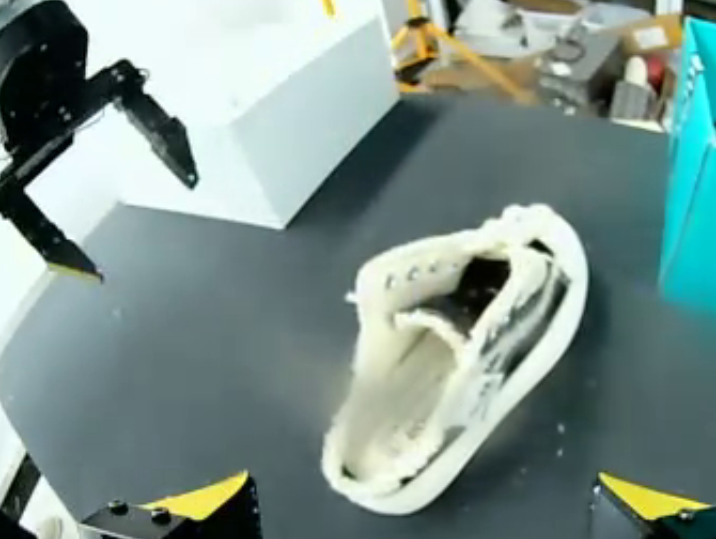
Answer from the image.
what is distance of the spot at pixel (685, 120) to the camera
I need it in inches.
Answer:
11.9 inches
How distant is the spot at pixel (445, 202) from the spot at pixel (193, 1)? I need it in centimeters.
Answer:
164.2 centimeters
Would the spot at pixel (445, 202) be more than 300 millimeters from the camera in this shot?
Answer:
Yes
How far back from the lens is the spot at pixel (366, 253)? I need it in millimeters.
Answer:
434 millimeters
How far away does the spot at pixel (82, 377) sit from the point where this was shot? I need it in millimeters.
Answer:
448 millimeters
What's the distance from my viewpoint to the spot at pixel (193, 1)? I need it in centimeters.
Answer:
149.3 centimeters
